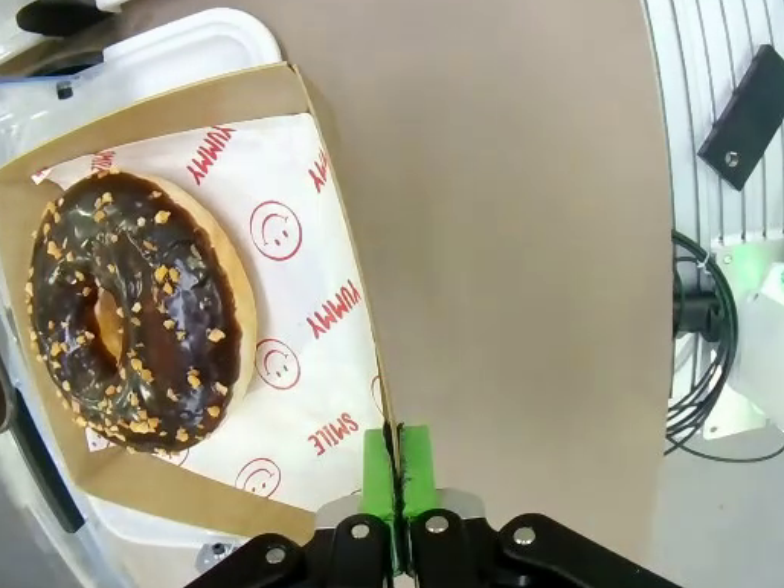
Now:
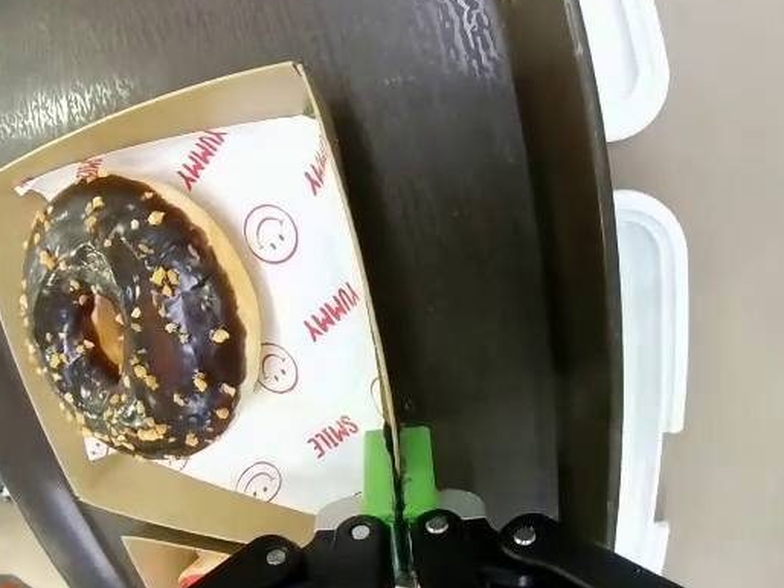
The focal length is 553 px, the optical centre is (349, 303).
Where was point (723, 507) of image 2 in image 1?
[429, 366]
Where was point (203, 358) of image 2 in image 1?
moved
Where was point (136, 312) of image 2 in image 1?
moved
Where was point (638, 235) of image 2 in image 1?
[236, 49]
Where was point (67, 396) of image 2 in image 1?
moved
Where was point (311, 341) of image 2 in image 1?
moved
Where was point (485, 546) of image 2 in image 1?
on the gripper
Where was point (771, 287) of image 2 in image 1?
[407, 91]
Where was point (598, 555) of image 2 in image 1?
on the gripper
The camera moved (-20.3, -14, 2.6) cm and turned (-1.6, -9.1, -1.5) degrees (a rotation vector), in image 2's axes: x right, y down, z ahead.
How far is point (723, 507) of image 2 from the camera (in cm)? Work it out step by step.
Same point in image 1: (429, 366)
Lens distortion: too large to triangulate
Depth ≈ 38.5 cm
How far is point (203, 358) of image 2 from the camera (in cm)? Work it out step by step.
Same point in image 1: it moved, so can't triangulate
Depth ≈ 14.7 cm
